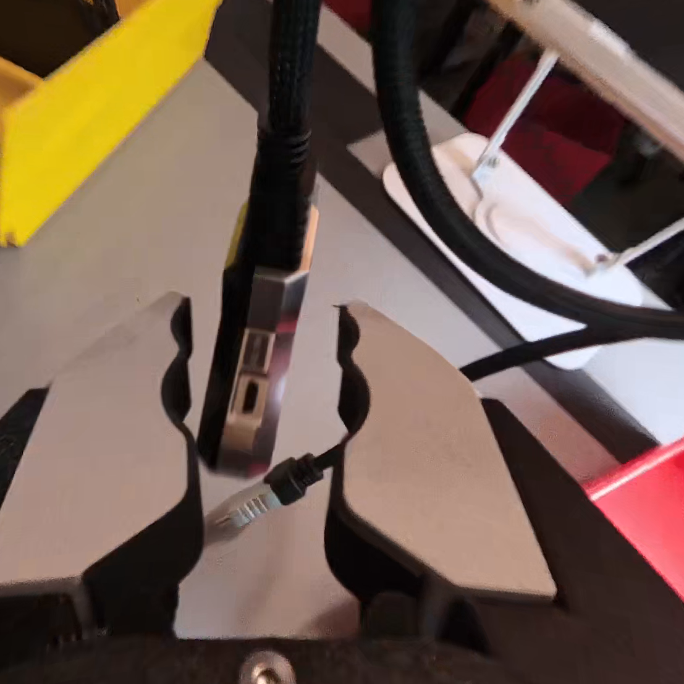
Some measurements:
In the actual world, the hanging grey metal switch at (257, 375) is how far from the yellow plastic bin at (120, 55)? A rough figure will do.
26 cm.
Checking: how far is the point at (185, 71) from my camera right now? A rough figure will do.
40 cm.
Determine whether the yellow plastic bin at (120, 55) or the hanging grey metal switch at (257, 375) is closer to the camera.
The hanging grey metal switch.
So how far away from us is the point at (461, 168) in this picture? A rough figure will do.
49 cm.
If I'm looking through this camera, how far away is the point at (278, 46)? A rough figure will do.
8 cm.
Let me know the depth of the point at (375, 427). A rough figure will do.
9 cm.
